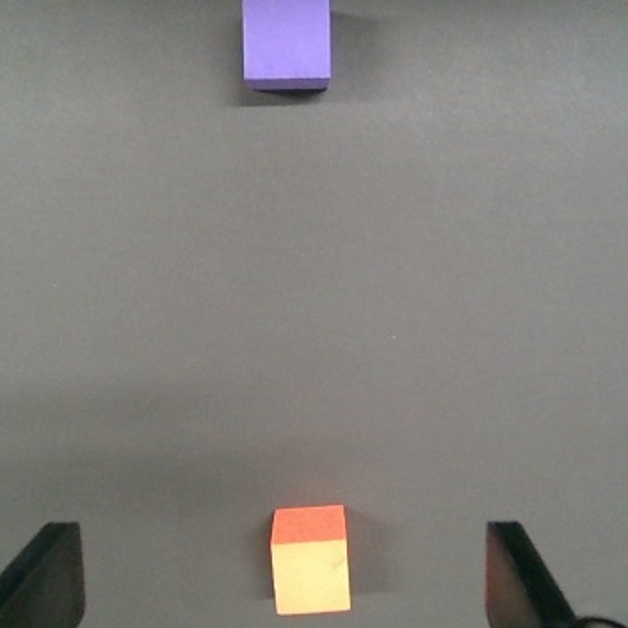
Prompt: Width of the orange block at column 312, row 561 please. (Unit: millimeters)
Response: About 63 millimeters.

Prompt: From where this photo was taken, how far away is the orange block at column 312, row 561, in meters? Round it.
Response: About 0.55 meters.

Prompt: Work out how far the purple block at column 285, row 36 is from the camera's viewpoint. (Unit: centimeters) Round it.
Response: About 49 centimeters.

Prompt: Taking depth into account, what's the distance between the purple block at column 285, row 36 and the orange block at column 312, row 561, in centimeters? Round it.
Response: About 40 centimeters.

